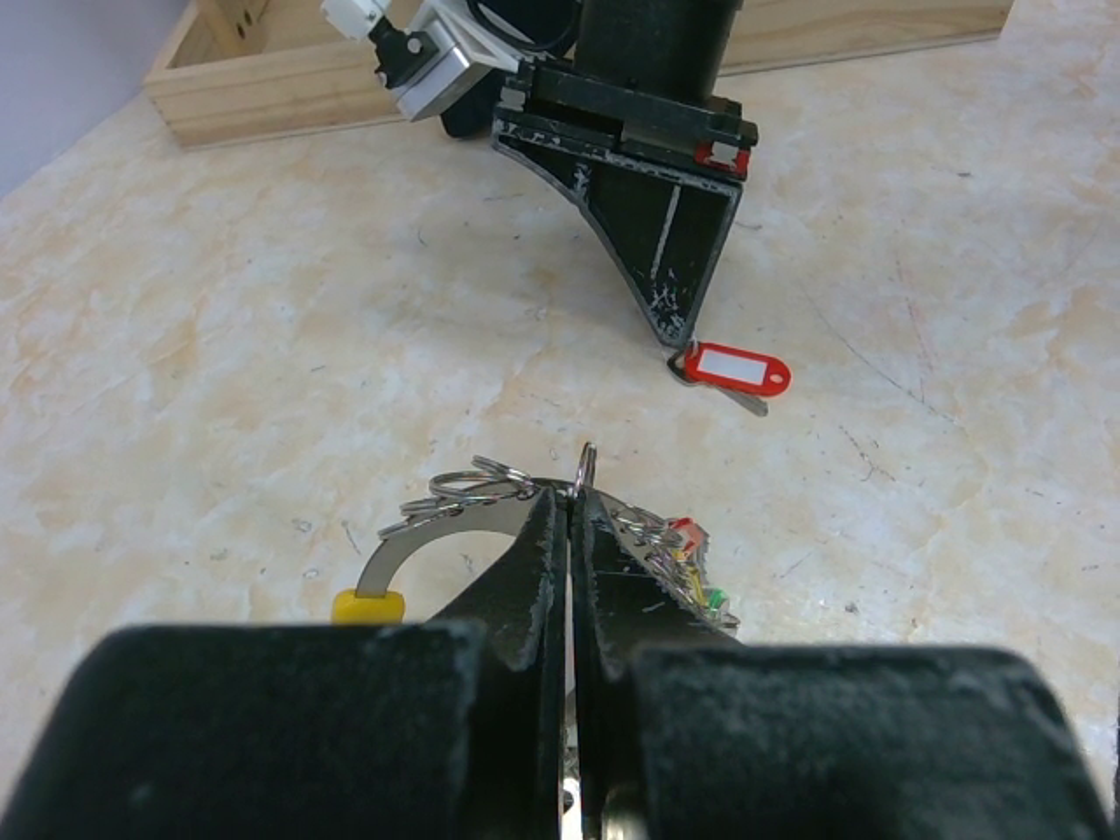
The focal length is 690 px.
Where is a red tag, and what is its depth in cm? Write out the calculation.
Position in the image: (728, 368)
Edges: (684, 357), (788, 383)
Size in the image = sqrt((788 - 684)^2 + (383 - 357)^2) = 107 px
Actual size ≈ 4.9 cm
Distance from the camera = focal length * actual size / size in the image = 690 * 4.9 / 107 = 31.6 cm
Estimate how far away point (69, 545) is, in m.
0.315
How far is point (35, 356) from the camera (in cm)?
39.4
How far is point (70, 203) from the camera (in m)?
0.480
